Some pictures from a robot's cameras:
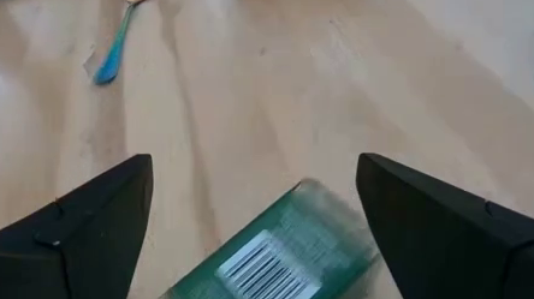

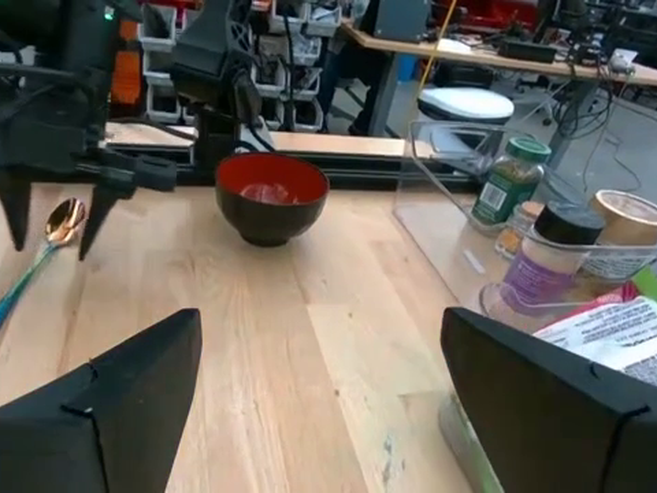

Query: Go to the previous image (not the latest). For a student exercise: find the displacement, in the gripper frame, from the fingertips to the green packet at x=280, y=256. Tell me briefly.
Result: Shift 1.3 cm to the right, 4.5 cm down and 1.5 cm forward.
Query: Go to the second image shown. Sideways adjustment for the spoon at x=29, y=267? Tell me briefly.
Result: For the spoon at x=29, y=267: 22.7 cm to the left.
